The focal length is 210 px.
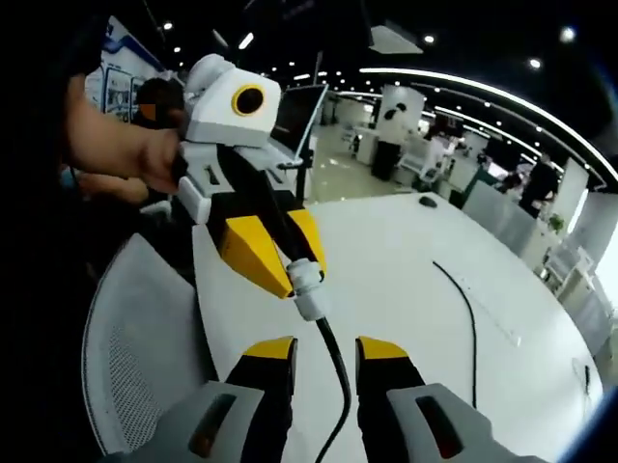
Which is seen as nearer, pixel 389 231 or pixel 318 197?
pixel 389 231

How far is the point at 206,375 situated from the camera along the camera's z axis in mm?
221

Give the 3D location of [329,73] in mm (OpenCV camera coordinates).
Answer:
(342, -4805, 4455)

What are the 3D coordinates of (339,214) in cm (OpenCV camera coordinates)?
(6.9, -8.1, 64.5)

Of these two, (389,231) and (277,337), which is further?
(389,231)

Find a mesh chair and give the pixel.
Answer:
[135, 357]

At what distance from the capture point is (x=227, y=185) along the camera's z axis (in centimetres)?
11.6

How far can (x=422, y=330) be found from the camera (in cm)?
33.7

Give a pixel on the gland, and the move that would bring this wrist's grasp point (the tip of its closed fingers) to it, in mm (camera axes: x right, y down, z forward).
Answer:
(307, 285), offset (-9, -38, -23)

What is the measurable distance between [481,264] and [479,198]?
1.766 ft

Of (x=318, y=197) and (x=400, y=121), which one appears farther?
(x=400, y=121)

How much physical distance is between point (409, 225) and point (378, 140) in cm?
346.9

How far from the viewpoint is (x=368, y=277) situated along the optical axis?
1.439 feet

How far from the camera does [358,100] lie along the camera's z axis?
4.723 metres

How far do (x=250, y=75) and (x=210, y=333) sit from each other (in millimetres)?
344

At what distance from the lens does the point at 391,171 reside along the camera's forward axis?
10.918 ft

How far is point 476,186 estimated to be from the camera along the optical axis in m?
0.863

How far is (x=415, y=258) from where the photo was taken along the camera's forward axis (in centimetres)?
52.2

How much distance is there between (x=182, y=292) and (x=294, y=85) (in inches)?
234.84
